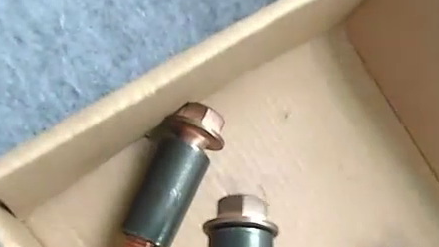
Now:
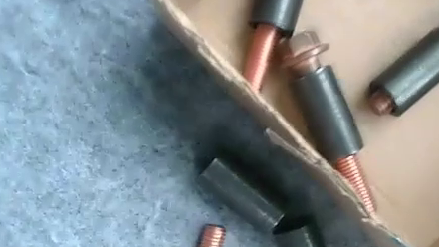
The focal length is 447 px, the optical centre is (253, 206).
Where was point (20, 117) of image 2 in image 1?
out of view
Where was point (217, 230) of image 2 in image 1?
out of view
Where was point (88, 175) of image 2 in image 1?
out of view
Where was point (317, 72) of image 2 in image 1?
out of view
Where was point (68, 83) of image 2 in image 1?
out of view
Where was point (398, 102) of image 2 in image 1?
out of view
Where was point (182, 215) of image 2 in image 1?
out of view
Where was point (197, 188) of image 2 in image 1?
out of view
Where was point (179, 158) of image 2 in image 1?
out of view
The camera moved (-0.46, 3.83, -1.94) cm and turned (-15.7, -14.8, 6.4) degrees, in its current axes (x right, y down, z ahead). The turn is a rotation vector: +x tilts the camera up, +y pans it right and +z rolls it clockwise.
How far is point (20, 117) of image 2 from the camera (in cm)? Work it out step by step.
Same point in image 1: out of view, so can't triangulate
Depth by eye ~ 16.7 cm
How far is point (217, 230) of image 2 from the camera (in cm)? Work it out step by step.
Same point in image 1: out of view, so can't triangulate
Depth by eye ~ 17.6 cm
